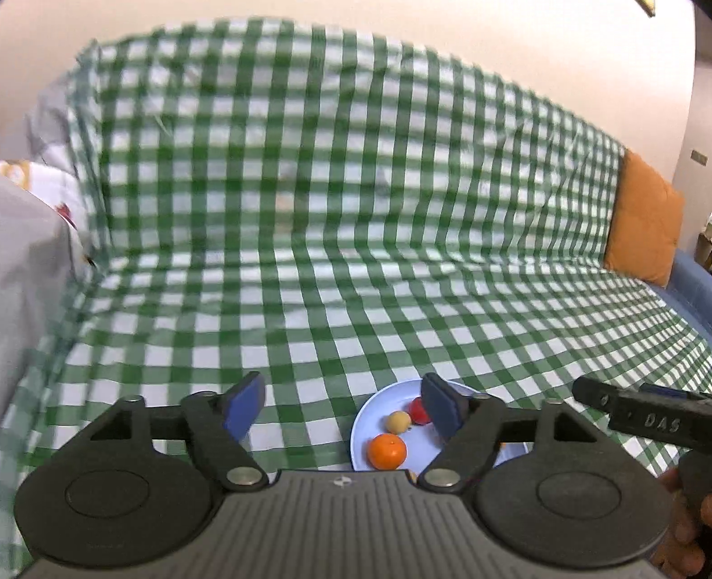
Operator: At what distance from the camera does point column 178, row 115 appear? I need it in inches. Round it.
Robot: 18 inches or so.
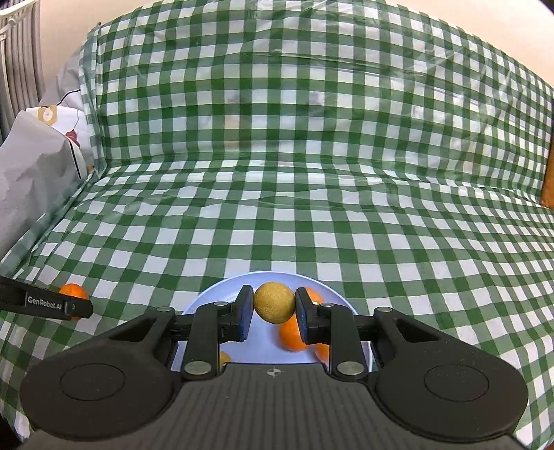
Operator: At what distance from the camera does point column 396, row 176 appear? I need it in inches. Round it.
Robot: 21 inches or so.
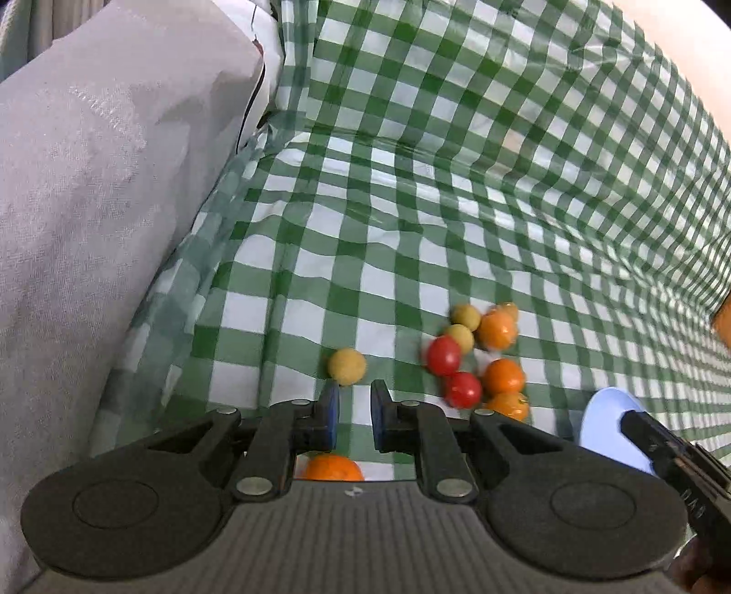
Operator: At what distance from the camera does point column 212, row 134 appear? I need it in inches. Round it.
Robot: 10 inches or so.
